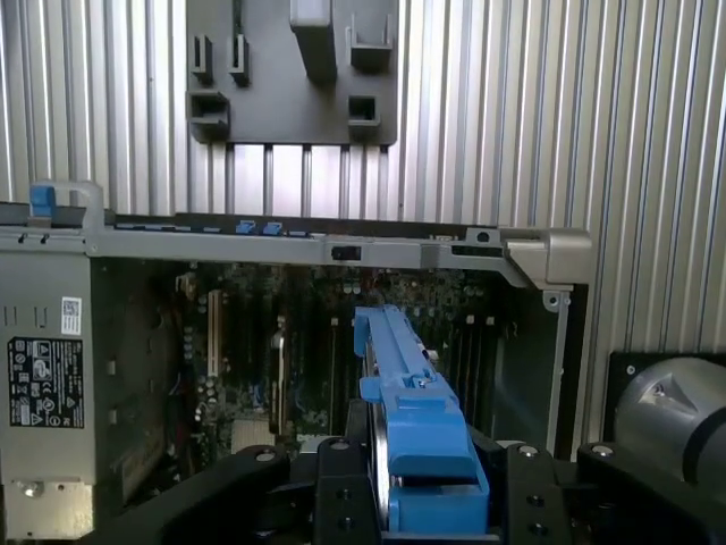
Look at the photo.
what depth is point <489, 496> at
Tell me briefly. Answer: 10.5 cm, roughly.
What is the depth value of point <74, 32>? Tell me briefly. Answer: About 44.3 cm.
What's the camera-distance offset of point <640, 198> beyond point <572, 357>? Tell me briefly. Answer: by 14.4 cm
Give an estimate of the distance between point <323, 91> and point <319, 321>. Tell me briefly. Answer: Estimated: 23.2 cm.
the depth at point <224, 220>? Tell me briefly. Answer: Roughly 45.1 cm from the viewpoint.
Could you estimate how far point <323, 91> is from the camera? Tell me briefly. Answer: The depth is 44.9 cm.
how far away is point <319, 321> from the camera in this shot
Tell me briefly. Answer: 45.7 cm.
